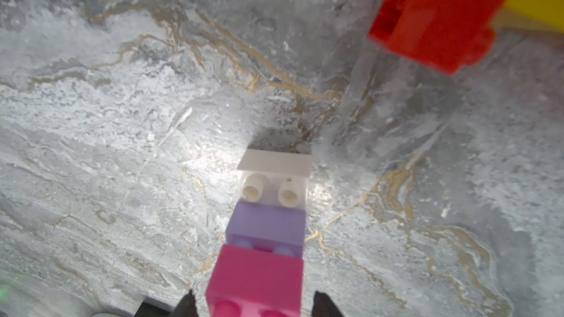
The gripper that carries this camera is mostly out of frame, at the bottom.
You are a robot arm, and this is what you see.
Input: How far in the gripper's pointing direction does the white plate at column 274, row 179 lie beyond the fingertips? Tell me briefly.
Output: Around 1.2 inches to go.
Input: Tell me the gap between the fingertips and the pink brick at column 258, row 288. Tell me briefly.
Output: The gap is 0.7 inches.
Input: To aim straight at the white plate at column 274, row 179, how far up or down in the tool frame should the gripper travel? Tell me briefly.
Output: Nudge it 1.4 inches up.
